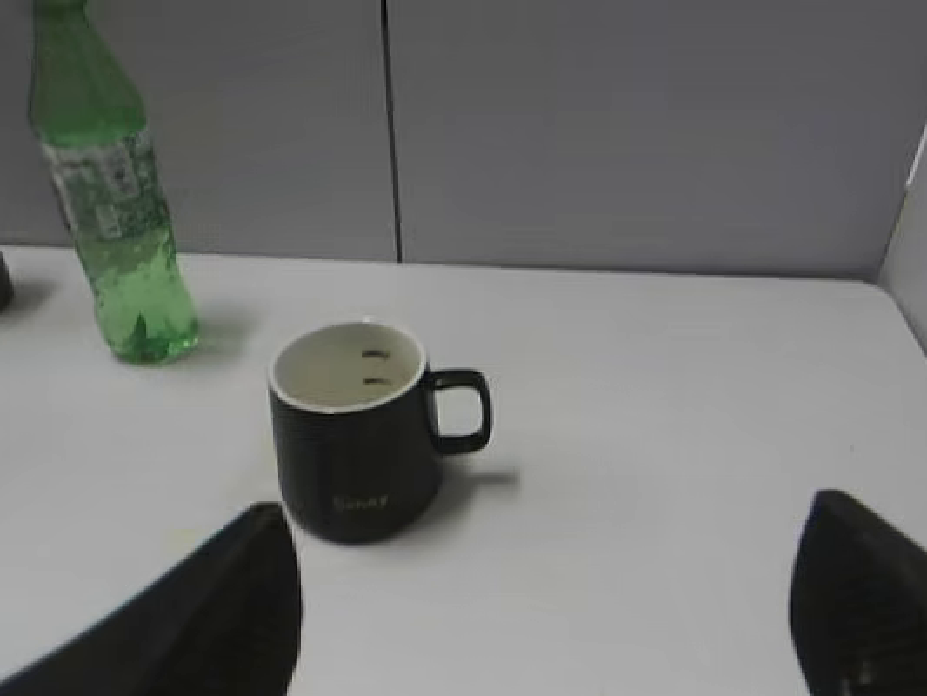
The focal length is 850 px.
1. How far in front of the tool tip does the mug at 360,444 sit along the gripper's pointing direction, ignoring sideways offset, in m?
0.267 m
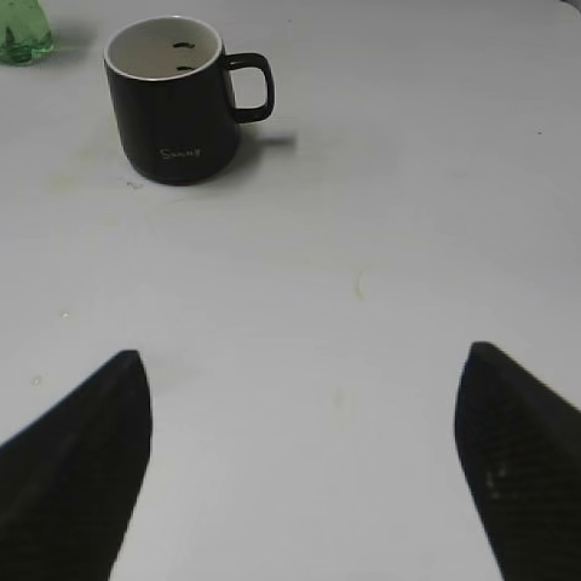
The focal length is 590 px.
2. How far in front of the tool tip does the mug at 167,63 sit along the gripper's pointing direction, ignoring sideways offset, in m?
0.376 m
